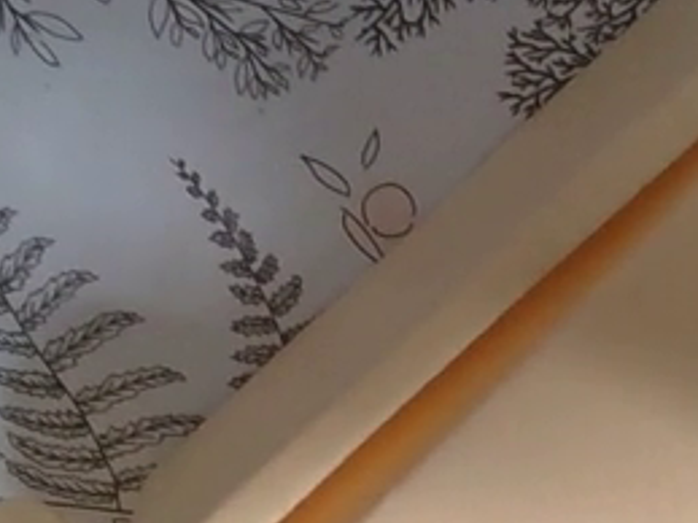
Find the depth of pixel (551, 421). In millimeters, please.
99 mm
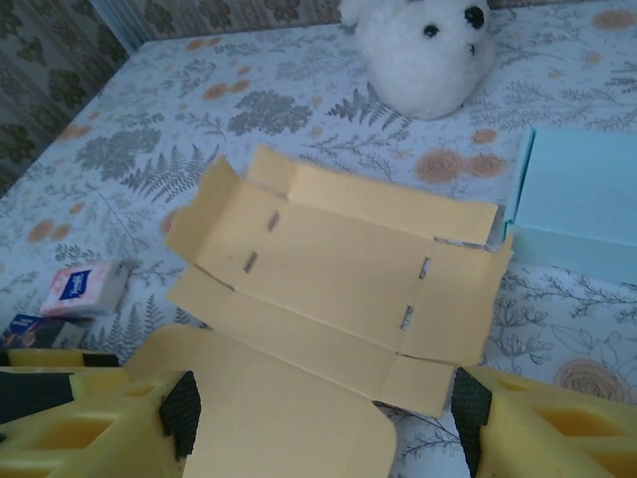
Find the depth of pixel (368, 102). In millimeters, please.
460 mm
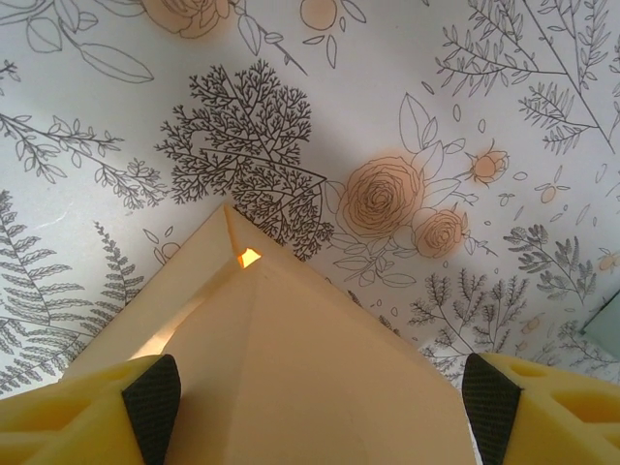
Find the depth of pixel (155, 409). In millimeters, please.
82 mm
